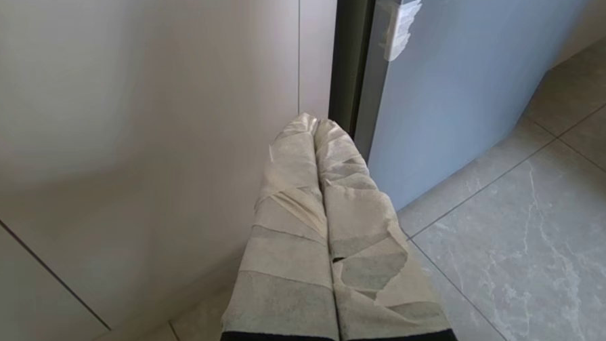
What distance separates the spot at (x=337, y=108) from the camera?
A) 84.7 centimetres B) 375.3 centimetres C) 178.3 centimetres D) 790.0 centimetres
A
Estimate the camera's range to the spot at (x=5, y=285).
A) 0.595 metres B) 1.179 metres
A
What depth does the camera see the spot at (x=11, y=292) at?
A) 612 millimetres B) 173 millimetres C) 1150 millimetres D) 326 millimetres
A
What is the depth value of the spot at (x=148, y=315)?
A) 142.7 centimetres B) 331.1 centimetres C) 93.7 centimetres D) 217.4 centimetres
C
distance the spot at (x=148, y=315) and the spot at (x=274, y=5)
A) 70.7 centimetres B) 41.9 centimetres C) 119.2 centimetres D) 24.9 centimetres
A
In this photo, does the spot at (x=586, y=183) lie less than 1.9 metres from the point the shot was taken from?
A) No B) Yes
B
